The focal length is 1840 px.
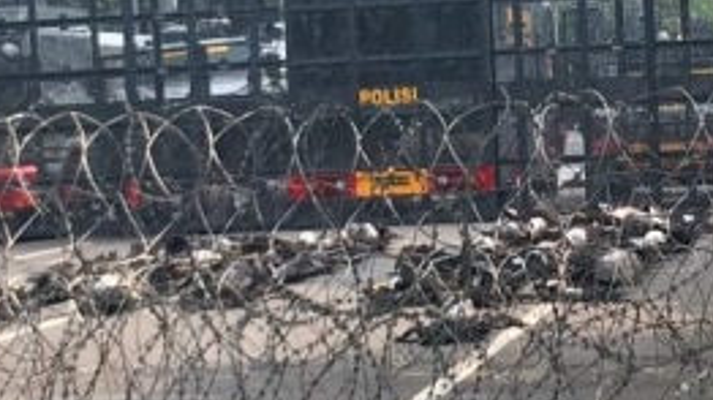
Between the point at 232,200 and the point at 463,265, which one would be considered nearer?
the point at 463,265

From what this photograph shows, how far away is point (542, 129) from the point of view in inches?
419

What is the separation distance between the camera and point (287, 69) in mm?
16220

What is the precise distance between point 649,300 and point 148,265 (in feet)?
7.73

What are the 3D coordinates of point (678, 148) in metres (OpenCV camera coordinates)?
(2.12, -0.34, 11.99)

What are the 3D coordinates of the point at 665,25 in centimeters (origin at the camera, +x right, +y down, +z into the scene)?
(261, -147, 1535)

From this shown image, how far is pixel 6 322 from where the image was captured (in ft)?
27.9

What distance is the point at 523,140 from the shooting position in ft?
40.7

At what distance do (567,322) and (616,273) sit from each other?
36.2 inches

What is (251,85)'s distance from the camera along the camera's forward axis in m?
16.4

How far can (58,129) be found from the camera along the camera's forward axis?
52.2 feet

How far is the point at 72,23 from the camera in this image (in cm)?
1720

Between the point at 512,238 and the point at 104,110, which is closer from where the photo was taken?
the point at 512,238

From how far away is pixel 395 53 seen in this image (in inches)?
632

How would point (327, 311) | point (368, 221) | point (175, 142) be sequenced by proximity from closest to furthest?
point (327, 311) → point (368, 221) → point (175, 142)

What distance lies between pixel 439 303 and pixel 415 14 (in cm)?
814

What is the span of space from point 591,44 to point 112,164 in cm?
412

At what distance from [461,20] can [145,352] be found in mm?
8559

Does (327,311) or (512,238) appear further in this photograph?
(512,238)

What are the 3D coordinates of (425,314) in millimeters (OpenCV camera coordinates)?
(295, 484, 7787)

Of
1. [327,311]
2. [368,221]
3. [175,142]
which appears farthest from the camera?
[175,142]

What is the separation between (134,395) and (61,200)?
978 millimetres

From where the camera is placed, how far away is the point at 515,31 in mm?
15719
